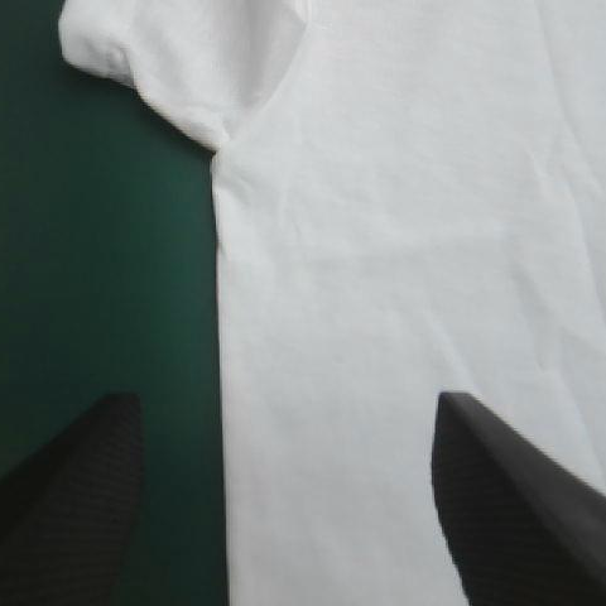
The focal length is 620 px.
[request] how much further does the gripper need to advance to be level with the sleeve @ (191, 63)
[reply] 12.3 cm or so.
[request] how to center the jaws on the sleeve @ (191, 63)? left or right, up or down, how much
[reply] It needs 3.3 cm left and 6.3 cm up.
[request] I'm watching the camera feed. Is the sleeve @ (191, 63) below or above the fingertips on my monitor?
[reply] In the shot, the sleeve @ (191, 63) is above the fingertips.
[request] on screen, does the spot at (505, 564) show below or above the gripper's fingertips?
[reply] The spot at (505, 564) appears below the gripper's fingertips in the image.
